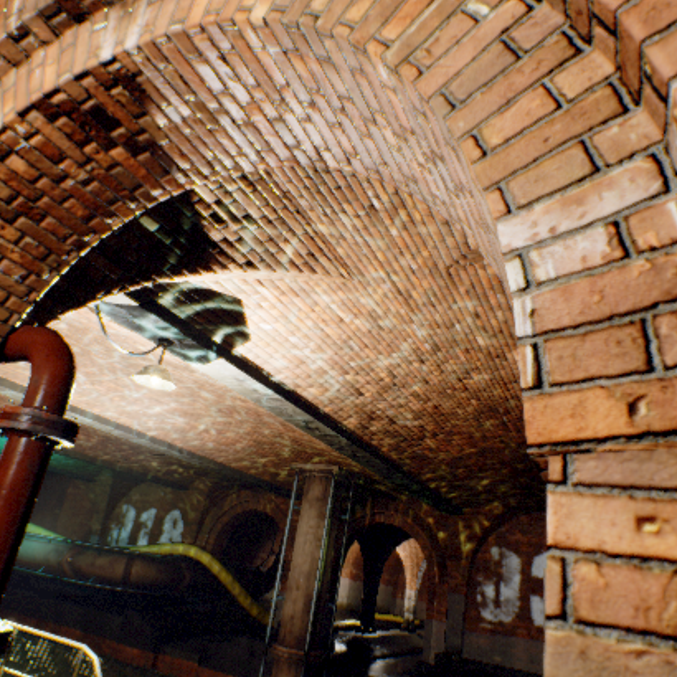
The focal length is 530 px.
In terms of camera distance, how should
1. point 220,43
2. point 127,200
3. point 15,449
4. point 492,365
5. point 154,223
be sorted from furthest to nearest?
point 492,365
point 154,223
point 127,200
point 15,449
point 220,43

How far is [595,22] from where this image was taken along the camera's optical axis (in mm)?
994

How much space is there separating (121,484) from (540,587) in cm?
1613

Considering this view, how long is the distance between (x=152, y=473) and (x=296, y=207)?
50.5ft

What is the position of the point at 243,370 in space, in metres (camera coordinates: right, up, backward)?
(-1.11, -0.41, -6.21)

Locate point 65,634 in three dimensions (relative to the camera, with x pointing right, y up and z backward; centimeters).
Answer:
(-916, -999, -1702)

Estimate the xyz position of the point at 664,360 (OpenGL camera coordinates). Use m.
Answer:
(0.47, -0.03, -0.75)

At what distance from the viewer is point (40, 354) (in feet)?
9.34

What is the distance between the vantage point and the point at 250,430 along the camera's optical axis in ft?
35.6

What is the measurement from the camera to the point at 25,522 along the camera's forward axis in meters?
2.54

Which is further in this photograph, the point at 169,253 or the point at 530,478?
the point at 530,478

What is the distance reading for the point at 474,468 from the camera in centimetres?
1058

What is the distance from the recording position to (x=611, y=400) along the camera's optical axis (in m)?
0.76

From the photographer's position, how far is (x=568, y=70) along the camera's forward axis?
1062mm

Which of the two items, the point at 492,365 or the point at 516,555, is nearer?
the point at 492,365

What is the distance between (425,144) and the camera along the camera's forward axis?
157cm

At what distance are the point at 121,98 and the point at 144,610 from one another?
707 inches

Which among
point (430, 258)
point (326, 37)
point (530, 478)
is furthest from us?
point (530, 478)

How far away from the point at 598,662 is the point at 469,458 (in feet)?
32.0

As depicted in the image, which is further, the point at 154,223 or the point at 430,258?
the point at 430,258

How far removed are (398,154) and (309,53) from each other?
415 mm

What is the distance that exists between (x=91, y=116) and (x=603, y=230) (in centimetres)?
232

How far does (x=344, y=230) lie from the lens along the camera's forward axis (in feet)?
13.9
